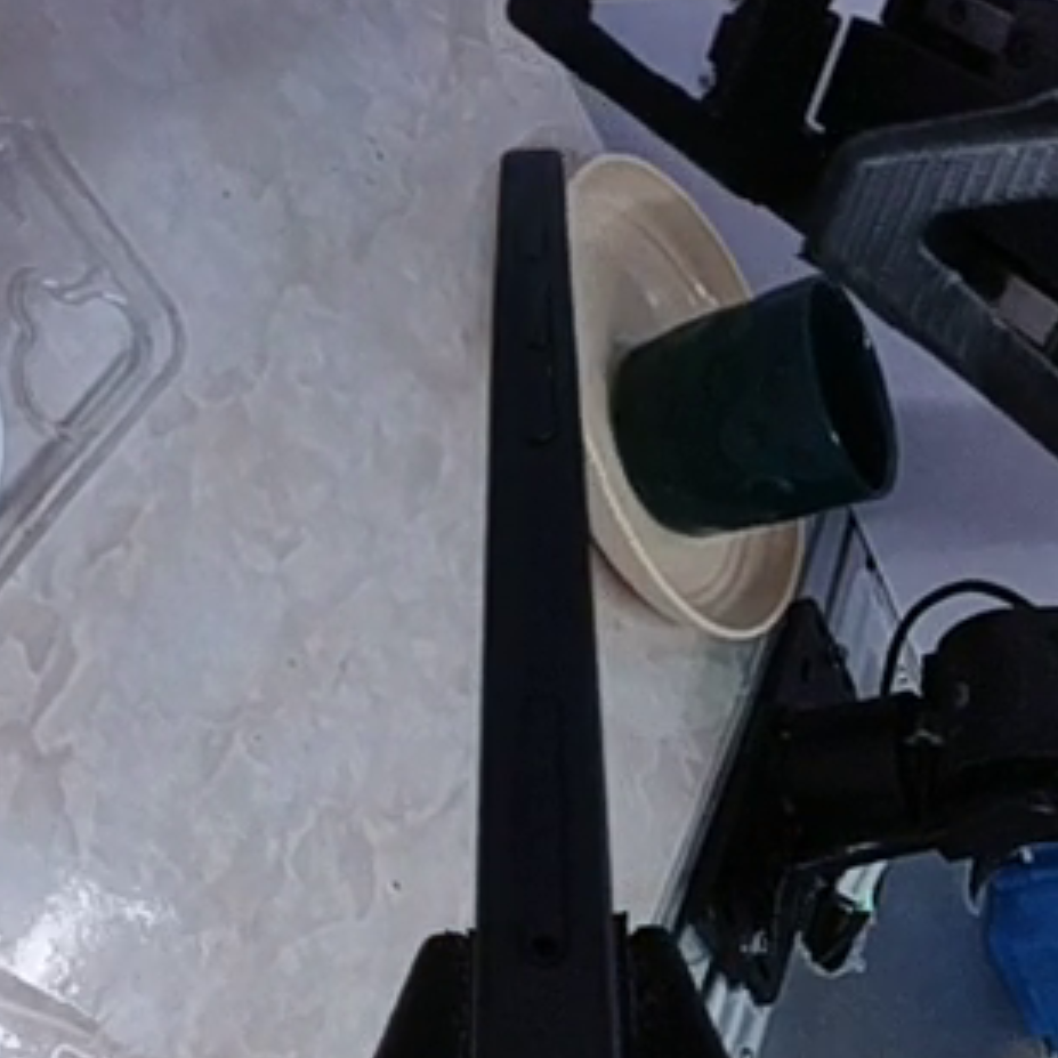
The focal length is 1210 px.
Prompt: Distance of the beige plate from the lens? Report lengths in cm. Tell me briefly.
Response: Depth: 51.6 cm.

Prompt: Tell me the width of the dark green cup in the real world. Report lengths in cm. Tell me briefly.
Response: The dark green cup: about 8.0 cm.

